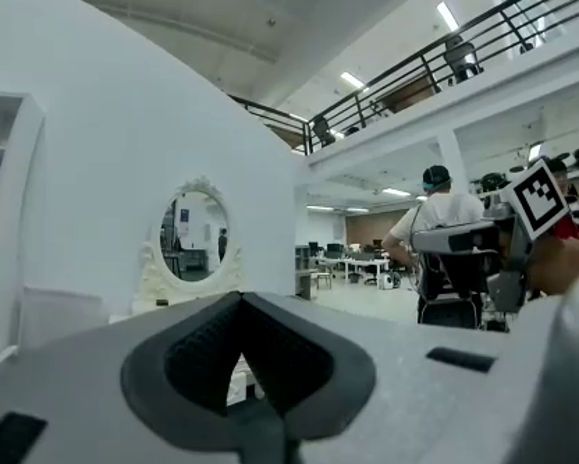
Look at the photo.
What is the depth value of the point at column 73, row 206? 73.5 centimetres
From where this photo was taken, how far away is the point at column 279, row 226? 162.7 centimetres
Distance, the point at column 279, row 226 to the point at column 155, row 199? 91.9 centimetres
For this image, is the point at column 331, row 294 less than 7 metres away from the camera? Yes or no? Yes
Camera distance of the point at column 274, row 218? 159.9 centimetres
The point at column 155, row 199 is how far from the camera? 102.9 centimetres
